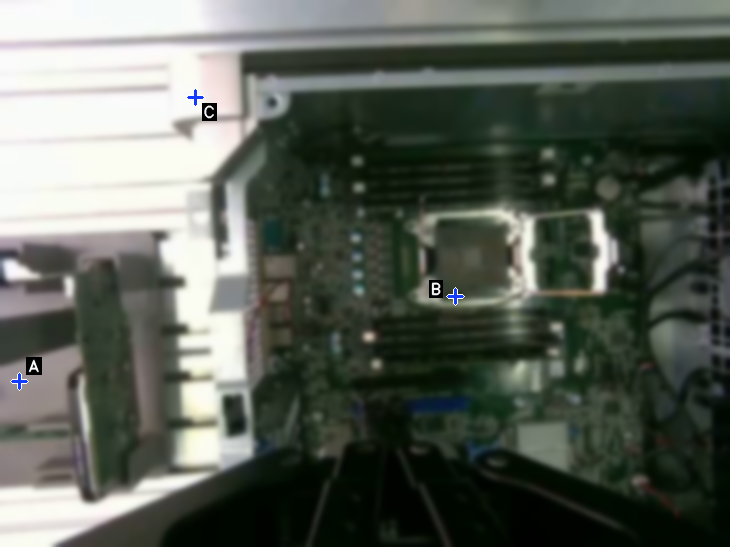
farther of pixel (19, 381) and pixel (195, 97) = pixel (19, 381)
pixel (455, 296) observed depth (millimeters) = 361
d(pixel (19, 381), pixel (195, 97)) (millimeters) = 312
